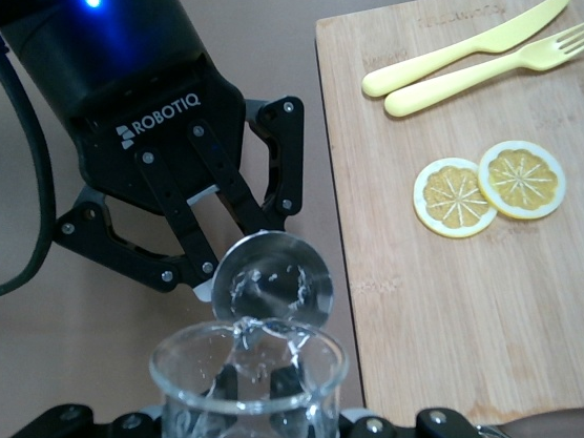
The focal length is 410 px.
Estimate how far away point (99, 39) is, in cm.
14.2
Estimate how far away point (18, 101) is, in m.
0.155
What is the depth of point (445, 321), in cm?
26.3
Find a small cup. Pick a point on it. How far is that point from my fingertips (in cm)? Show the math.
Where the fingertips would meet: pixel (263, 387), depth ≈ 16.4 cm
Small cup: pixel (249, 384), depth ≈ 13.8 cm
Forward = object depth - fingertip depth = 13.8 - 16.4 = -2.6 cm
Right of the fingertips ≈ -0.3 cm
Down from the fingertips ≈ -1.0 cm
Total distance = sqrt(forward^2 + right^2 + down^2) = sqrt((-2.6)^2 + (-0.3)^2 + (-1.0)^2) = 2.8 cm
